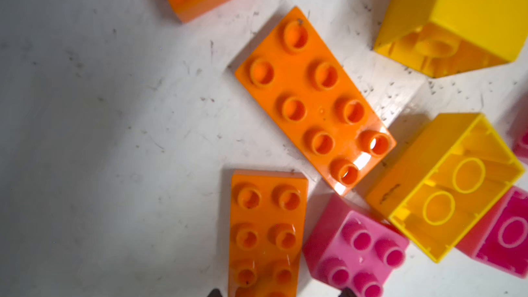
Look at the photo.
> Looking at this picture, how long is the orange brick at (x=292, y=74)?
0.063 m.
> Check whether the width of the orange brick at (x=292, y=74) is under 0.06 m.
Yes.
> How far from the camera would you say the yellow lego at (x=457, y=169) is?
0.083 m.
